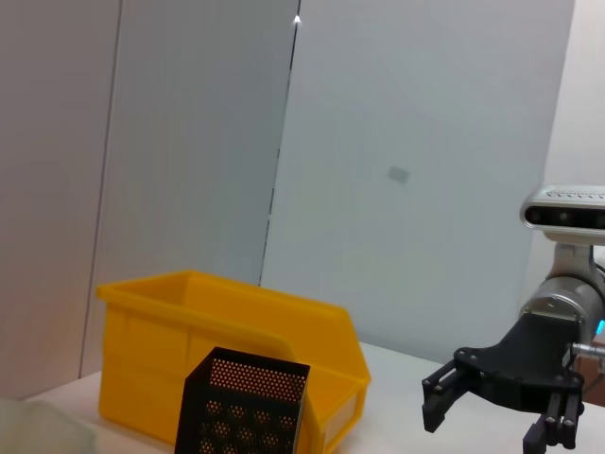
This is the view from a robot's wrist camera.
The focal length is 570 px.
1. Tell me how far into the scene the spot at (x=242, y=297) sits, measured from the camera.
About 0.58m.
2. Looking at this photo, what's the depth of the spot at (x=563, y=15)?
Approximately 0.81m.
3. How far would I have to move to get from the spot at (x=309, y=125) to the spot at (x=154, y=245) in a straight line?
Estimated: 0.37m.
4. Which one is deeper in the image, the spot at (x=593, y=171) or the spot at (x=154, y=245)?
The spot at (x=593, y=171) is farther.
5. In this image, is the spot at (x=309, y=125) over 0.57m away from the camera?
yep
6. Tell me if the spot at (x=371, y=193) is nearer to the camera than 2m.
yep
